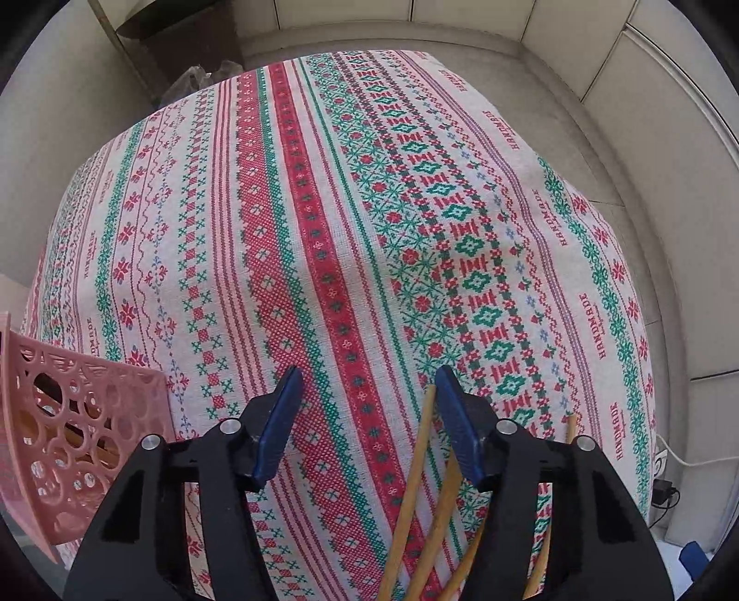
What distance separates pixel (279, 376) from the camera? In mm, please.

About 123mm

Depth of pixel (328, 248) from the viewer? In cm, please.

About 13.0cm

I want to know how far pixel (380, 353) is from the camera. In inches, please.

About 4.9in

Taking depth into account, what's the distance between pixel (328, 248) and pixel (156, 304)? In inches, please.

About 4.1in

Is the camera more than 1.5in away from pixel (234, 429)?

Yep

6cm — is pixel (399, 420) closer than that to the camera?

Nope

